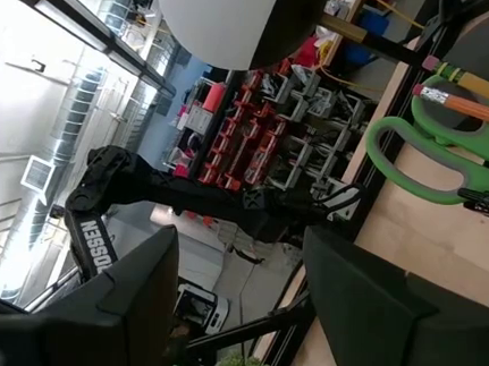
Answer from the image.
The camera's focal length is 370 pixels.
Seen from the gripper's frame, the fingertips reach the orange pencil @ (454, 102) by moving 13 centimeters right, 2 centimeters up and 11 centimeters forward.
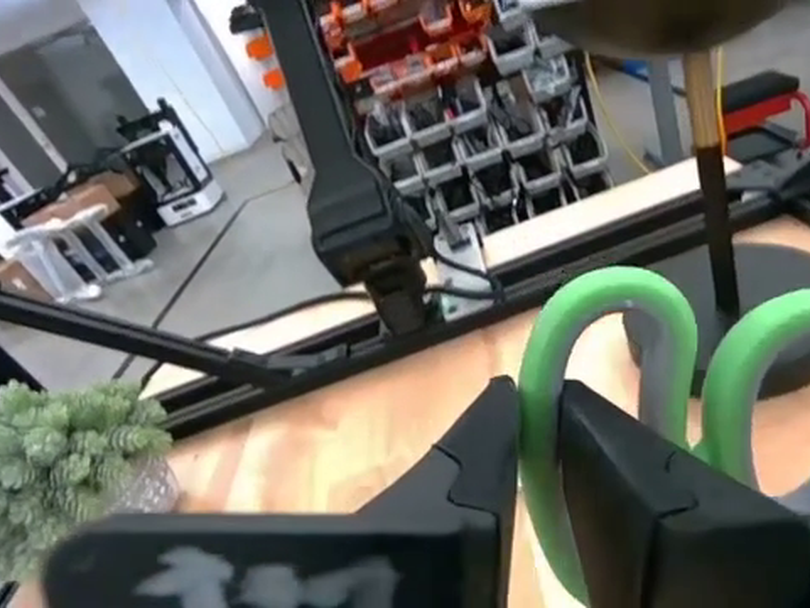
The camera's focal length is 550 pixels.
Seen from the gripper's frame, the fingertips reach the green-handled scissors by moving 5 centimeters right, 2 centimeters up and 1 centimeter back.
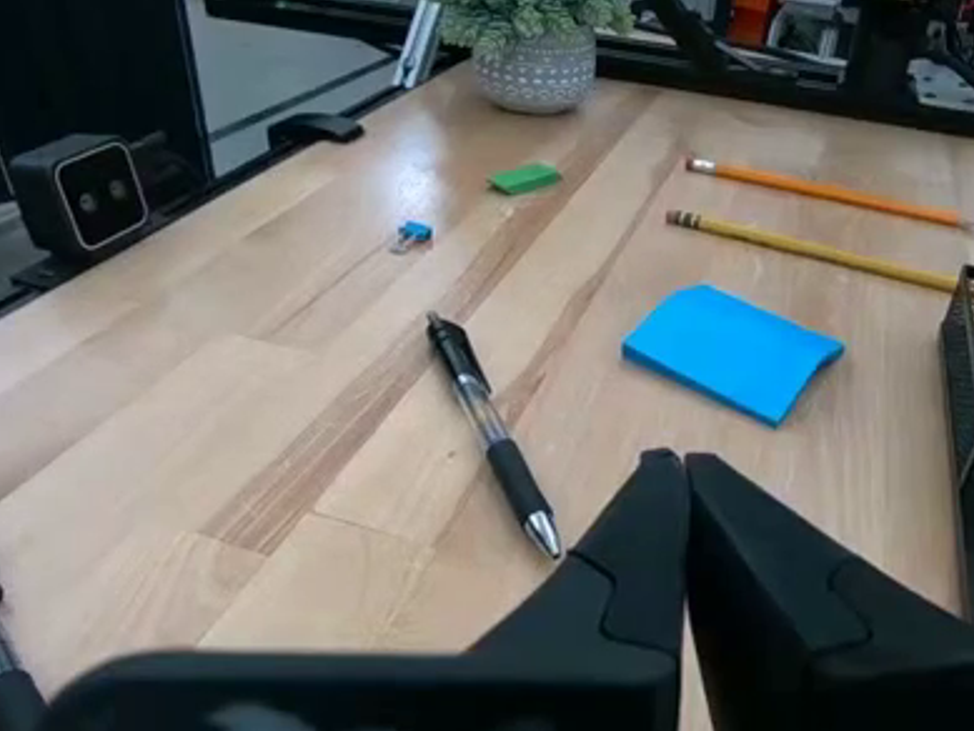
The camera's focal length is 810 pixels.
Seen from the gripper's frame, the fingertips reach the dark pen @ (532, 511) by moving 3 centimeters left, 9 centimeters down and 13 centimeters forward.
